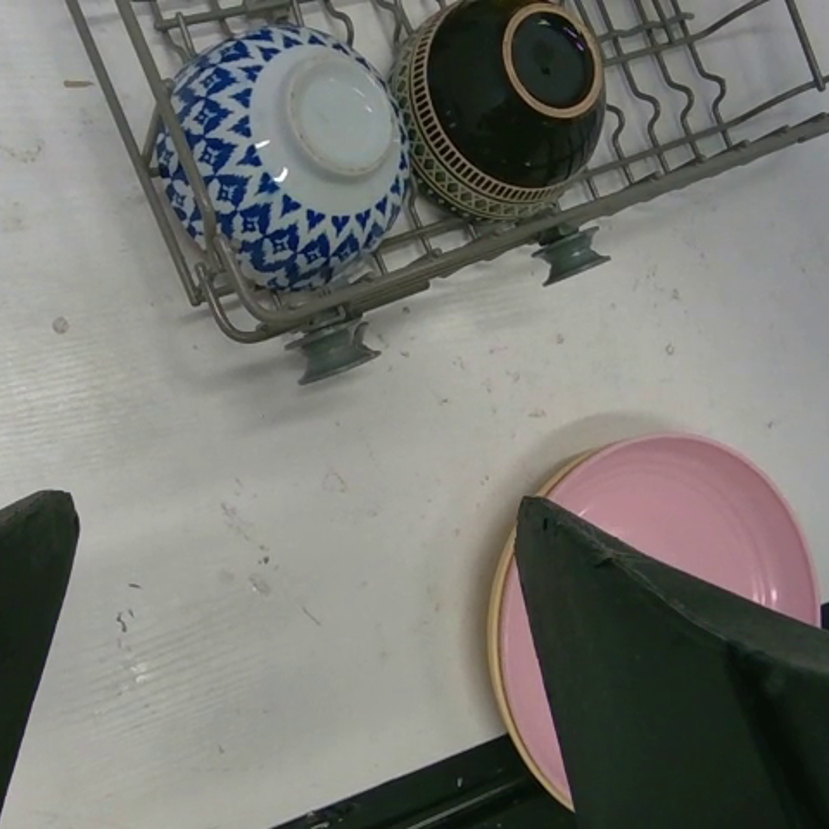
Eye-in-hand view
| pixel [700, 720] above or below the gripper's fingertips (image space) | below |
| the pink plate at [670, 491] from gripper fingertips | 0.326 m |
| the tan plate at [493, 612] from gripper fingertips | 0.239 m |
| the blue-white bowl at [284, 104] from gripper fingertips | 0.195 m |
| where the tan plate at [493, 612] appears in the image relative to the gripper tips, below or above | below |
